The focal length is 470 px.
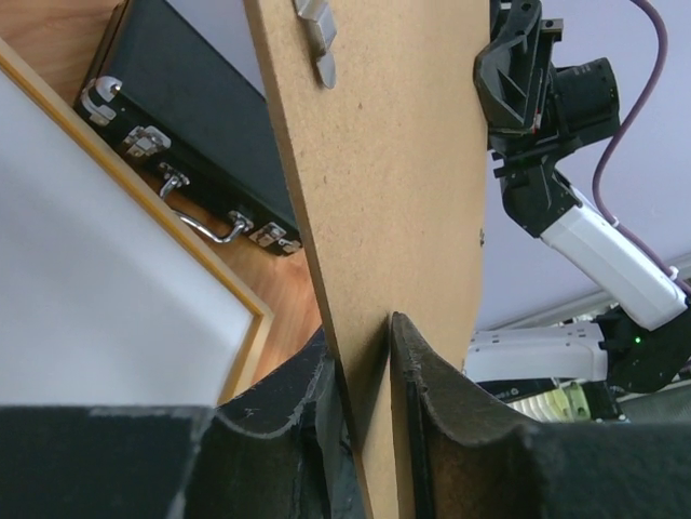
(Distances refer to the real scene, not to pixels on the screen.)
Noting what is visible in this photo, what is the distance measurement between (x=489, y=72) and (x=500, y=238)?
0.588m

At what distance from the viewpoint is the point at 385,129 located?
139 mm

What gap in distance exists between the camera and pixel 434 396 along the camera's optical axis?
8.0 cm

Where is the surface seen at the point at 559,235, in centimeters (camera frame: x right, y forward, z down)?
(22.1, 46.8, -2.5)

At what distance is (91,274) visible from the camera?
1.330ft

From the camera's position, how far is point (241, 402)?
0.078m

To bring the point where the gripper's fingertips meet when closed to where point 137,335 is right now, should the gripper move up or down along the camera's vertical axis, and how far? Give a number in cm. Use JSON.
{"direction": "down", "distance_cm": 4.8}

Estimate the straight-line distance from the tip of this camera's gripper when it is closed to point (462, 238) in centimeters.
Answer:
16.1

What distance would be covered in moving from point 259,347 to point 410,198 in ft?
1.283

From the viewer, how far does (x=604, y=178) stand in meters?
0.739

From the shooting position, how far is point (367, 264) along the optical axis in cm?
12.8

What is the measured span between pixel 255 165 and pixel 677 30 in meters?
0.593

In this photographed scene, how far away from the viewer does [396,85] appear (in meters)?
0.147

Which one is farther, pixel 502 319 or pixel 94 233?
pixel 502 319

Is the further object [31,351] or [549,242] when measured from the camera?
[549,242]

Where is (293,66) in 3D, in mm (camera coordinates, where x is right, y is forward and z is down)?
(-9, 85, -35)

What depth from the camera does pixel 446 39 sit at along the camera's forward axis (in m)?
0.219

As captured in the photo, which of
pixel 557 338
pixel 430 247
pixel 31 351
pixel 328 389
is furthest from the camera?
pixel 557 338

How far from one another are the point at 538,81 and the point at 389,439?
314 millimetres

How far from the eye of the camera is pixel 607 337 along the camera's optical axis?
0.547 metres

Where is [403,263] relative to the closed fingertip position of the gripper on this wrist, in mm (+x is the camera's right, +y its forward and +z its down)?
(13, 13, -18)

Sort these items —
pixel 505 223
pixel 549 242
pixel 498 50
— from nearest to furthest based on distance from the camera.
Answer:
pixel 498 50 < pixel 549 242 < pixel 505 223

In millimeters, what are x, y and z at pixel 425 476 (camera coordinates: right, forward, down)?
(11, 61, 29)

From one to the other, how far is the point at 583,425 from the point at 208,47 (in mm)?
655

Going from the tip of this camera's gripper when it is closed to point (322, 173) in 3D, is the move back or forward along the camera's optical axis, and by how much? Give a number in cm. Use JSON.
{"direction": "back", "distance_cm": 4.9}

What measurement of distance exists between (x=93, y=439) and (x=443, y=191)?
0.675ft

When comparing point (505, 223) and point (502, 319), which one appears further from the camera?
point (502, 319)
